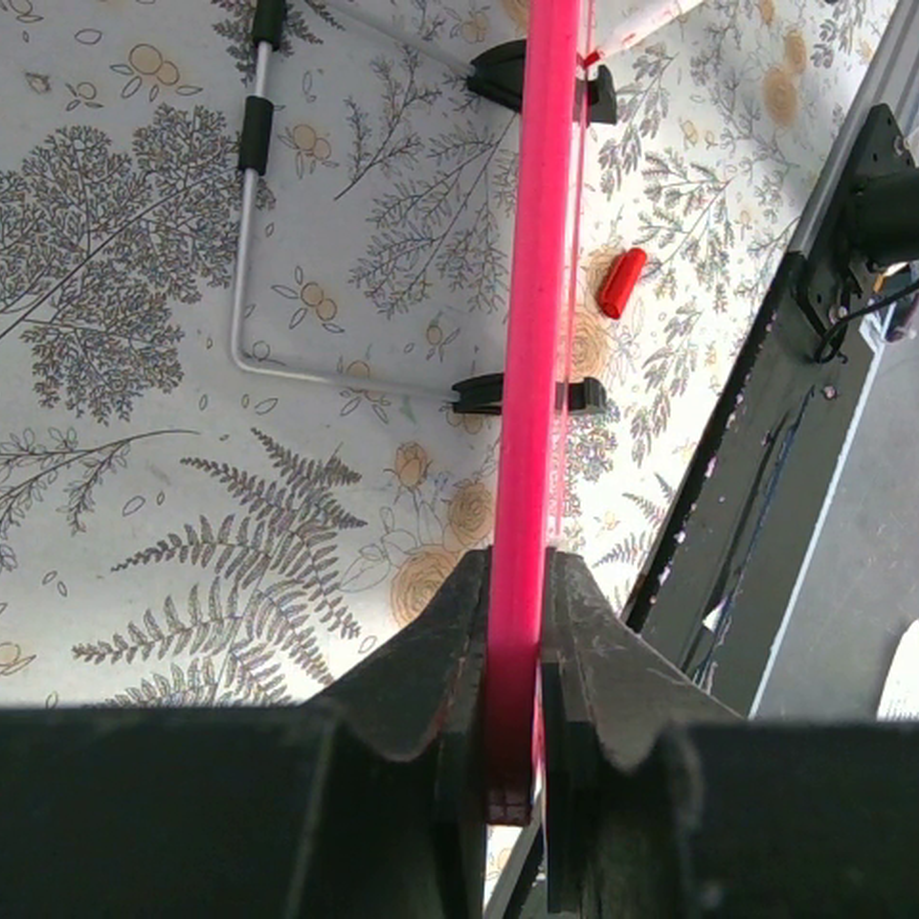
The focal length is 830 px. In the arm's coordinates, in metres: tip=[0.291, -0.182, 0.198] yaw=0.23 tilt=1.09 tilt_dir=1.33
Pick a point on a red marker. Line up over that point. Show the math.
Red marker: at (627, 267)
Spot straight below the gripper: (188, 536)
Error right in the picture ≈ 0.217 m
Error up in the picture ≈ 0.135 m
Picture right, in the arm's axes = (cos(yaw), sin(yaw)) = (cos(0.23), sin(0.23)) = (0.974, 0.228)
Picture up, in the arm's axes = (-sin(yaw), cos(yaw)) = (-0.228, 0.974)
Move = error right × picture right + error up × picture up = 0.217 × (0.974, 0.228) + 0.135 × (-0.228, 0.974) = (0.181, 0.181) m
Goal = tip + move = (0.291, -0.182) + (0.181, 0.181) = (0.472, -0.001) m
Distance to move = √(0.181² + 0.181²) = 0.256 m
Lined up already (within 0.02 m)? 0.256 ≥ 0.02, so no
